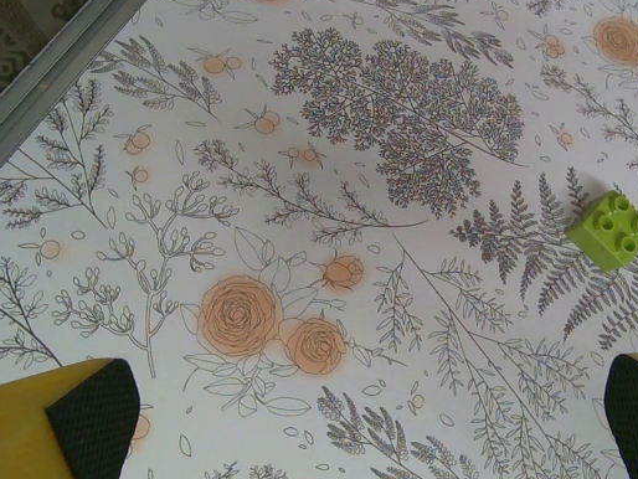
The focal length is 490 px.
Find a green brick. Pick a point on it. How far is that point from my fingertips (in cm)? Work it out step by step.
Where the fingertips would meet: pixel (369, 378), depth ≈ 9.4 cm
Green brick: pixel (611, 228), depth ≈ 25.6 cm
Ahead = object depth − fingertip depth = 25.6 − 9.4 = 16.2 cm
Right of the fingertips ≈ 13.2 cm
Down from the fingertips ≈ -2.0 cm
Distance = √(ahead² + right² + down²) = √(16.2² + 13.2² + (-2.0)²) = 21.0 cm
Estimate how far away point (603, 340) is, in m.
0.261
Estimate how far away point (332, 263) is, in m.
0.253
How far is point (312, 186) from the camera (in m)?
0.265
